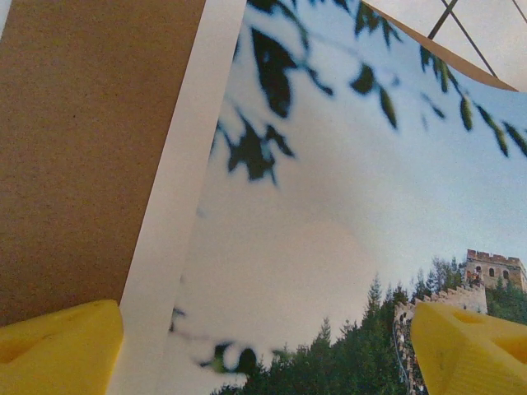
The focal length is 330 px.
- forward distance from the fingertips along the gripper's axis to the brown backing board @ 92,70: 0.045 metres
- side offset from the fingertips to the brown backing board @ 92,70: 0.057 metres to the left
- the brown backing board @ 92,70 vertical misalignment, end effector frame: 0.063 metres up
